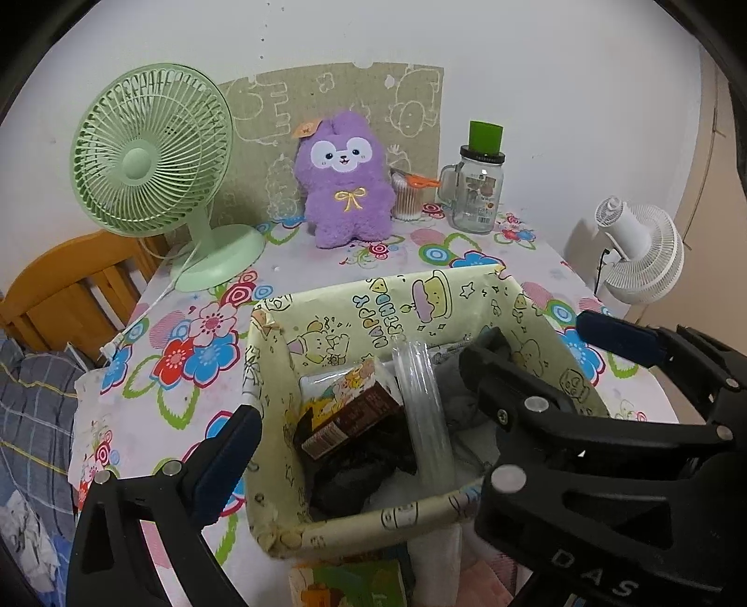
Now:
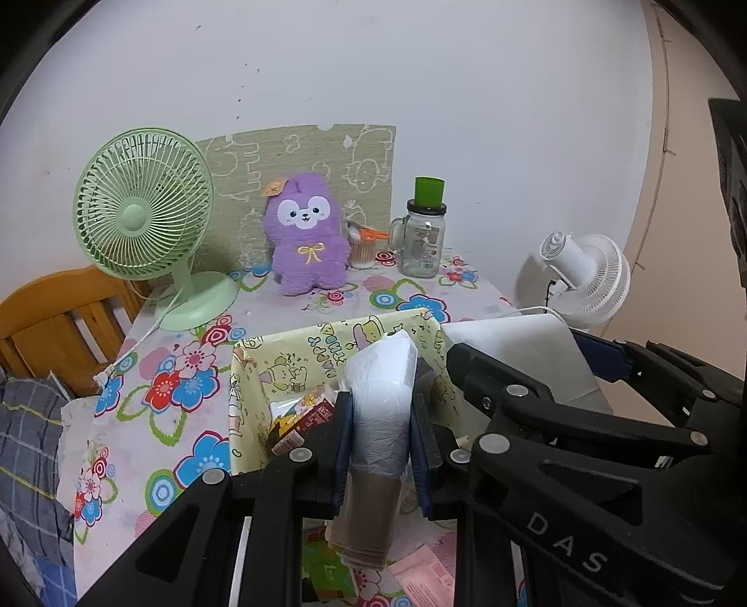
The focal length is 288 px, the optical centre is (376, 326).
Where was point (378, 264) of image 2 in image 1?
[425, 216]
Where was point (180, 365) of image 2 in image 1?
[195, 331]
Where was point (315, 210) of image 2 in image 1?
[355, 152]
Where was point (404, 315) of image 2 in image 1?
[474, 272]
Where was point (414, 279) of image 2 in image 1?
[467, 234]
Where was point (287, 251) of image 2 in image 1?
[322, 197]
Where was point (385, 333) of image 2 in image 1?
[452, 293]
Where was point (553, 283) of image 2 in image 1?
[607, 252]
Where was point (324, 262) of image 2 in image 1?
[366, 210]
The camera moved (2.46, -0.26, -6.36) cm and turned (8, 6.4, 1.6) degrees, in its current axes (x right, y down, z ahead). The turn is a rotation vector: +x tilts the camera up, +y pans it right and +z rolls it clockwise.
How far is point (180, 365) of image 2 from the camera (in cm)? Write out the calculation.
Match in image 1: (195, 331)
Lens distortion: too large to triangulate
Depth ~ 33.6 cm
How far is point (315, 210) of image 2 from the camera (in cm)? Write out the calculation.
Match in image 1: (355, 152)
Lens distortion: too large to triangulate
Depth ~ 45.2 cm
